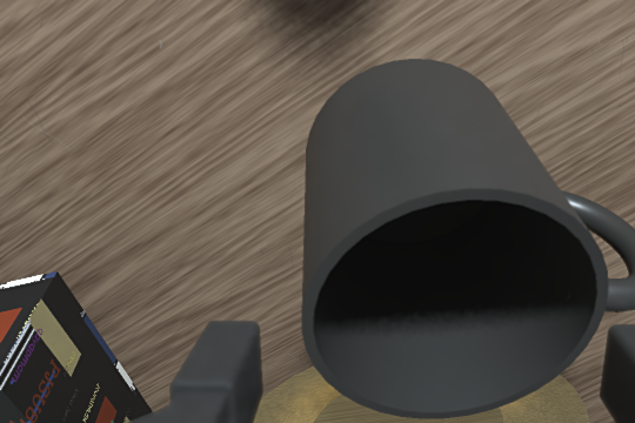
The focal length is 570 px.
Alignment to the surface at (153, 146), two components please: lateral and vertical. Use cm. left: 9.2 cm; up: 1.7 cm
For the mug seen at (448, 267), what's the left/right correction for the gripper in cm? right: 1.8 cm
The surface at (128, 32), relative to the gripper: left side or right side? left
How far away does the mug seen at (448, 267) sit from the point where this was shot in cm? 22.3 cm
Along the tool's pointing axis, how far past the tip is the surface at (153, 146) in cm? 12.0 cm
